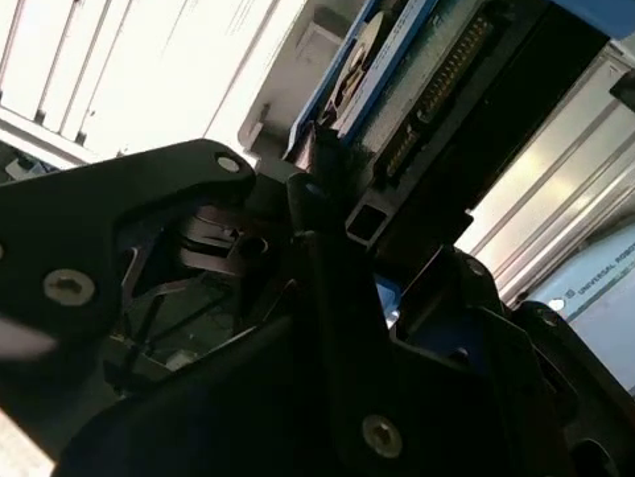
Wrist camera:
**depth from camera for the spot at pixel <413, 66>**
About 12.4 centimeters.

**Which is the far one, the spot at pixel <602, 5> or the spot at pixel <58, 65>?**
The spot at pixel <58, 65>.

**Taking depth into account, what's the distance between the spot at pixel <62, 33> and the spot at pixel <413, 66>?**
About 42.6 centimeters.

**Any idea how far the spot at pixel <605, 348> is from the spot at pixel <602, 5>?**
About 58.5 centimeters.

